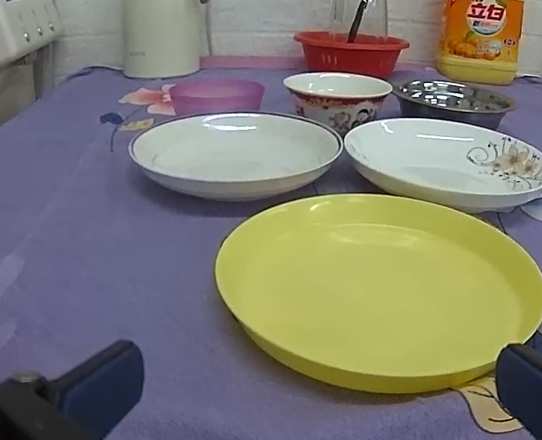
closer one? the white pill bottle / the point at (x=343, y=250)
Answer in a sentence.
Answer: I don't see any white pill bottle in this image.
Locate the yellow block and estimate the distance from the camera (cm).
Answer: This image doesn't seem to have a yellow block in it.
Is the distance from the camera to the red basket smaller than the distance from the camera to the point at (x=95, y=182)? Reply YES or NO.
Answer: NO.
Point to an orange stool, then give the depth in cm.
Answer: I don't see an orange stool.
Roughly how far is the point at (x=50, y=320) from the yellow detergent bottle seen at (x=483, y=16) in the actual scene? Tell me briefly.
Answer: Best guess: 81.4 centimetres.
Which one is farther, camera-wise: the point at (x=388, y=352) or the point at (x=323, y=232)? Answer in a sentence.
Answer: I think the point at (x=323, y=232).
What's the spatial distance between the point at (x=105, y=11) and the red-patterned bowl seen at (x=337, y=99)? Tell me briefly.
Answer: Roughly 59.9 centimetres in a straight line.
